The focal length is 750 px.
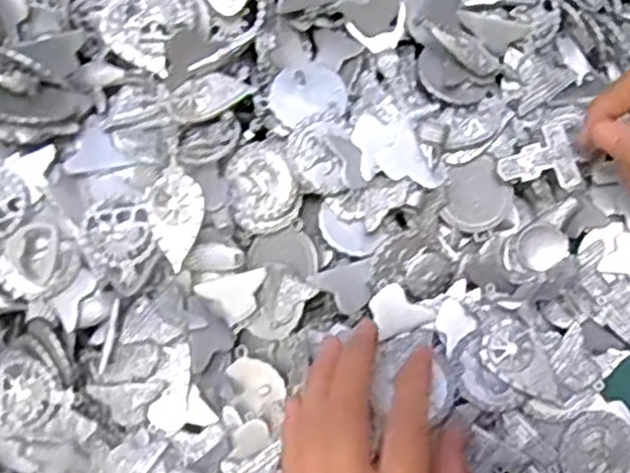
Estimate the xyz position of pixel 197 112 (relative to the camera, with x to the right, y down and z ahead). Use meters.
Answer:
(-0.056, -0.060, 0.361)

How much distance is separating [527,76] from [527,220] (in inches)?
2.92

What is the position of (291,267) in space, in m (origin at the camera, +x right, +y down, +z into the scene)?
(-0.011, 0.015, 0.364)

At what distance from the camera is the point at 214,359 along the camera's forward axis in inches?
14.52

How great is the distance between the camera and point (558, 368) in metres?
0.338

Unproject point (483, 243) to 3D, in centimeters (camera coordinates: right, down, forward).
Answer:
(8.3, 0.3, 36.6)

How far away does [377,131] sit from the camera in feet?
1.153

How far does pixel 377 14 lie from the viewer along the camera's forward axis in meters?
0.361

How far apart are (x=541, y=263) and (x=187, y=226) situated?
17.2 centimetres

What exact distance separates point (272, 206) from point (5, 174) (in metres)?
0.123

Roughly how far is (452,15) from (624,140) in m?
0.109

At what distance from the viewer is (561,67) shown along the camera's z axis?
378 millimetres

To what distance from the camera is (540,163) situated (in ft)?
1.177

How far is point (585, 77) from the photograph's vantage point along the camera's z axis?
1.244 feet

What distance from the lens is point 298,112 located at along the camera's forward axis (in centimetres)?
35.9

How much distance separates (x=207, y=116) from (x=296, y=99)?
0.142 ft

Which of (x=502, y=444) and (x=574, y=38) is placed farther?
(x=574, y=38)

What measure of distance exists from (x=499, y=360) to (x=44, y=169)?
0.230m

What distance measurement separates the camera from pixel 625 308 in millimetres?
356
